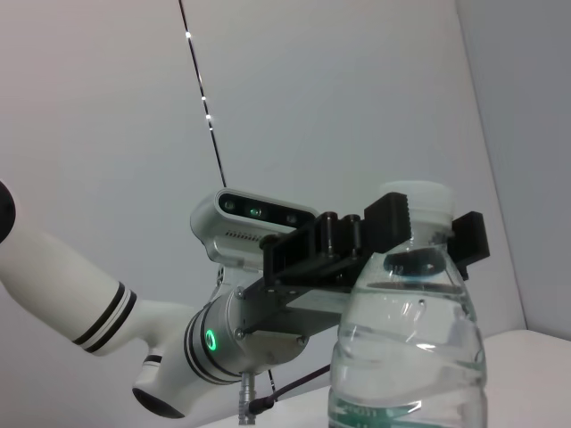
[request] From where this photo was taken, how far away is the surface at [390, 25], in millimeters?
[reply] 784 millimeters
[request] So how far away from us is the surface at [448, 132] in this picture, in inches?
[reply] 32 inches
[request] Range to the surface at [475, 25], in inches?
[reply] 30 inches
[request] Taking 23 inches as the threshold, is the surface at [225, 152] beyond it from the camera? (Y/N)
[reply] Y
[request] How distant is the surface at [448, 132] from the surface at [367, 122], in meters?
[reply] 0.13 meters
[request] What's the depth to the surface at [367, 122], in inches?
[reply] 31 inches
